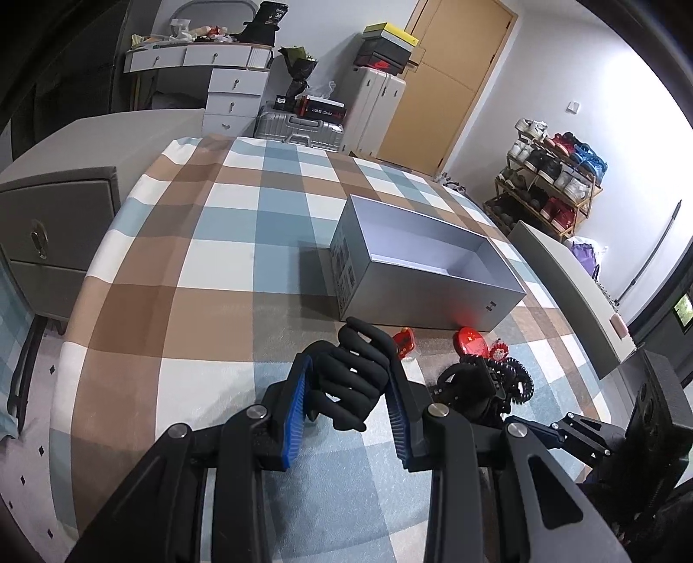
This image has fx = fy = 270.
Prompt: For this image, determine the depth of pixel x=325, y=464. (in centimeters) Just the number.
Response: 13.4

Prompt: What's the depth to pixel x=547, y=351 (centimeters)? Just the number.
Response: 29.0

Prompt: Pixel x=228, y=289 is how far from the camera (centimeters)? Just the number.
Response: 19.6

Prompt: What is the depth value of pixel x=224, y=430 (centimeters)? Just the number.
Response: 6.6

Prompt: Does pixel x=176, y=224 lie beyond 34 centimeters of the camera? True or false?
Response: False.

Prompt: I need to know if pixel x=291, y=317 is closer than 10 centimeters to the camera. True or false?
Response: False.

